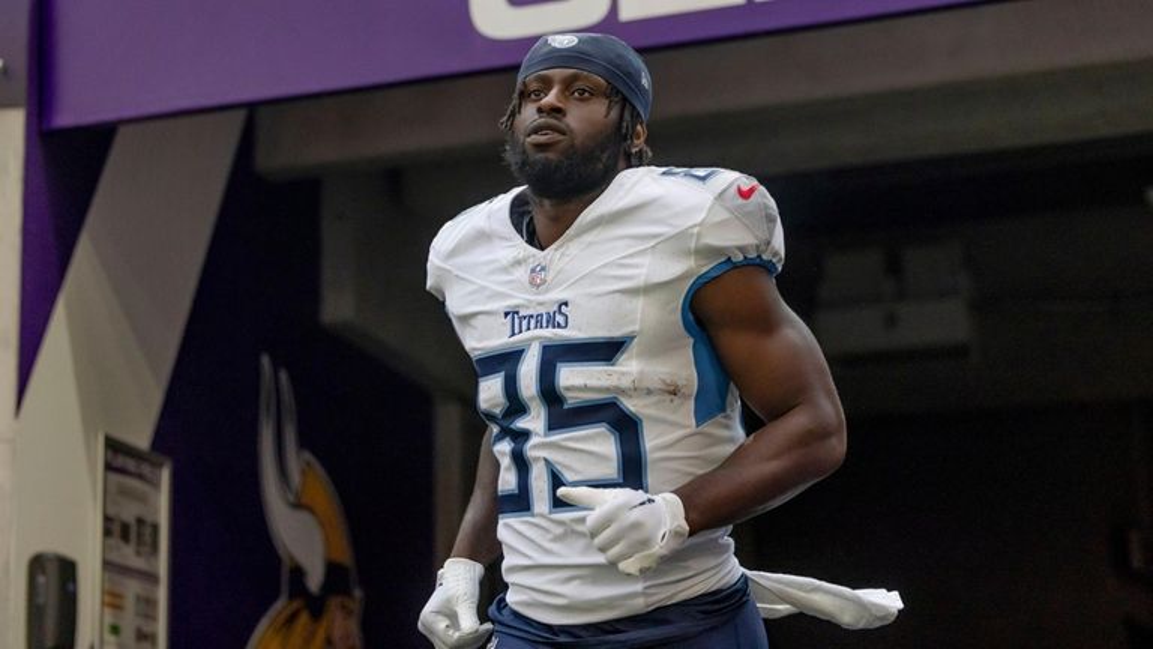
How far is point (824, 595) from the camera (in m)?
5.254
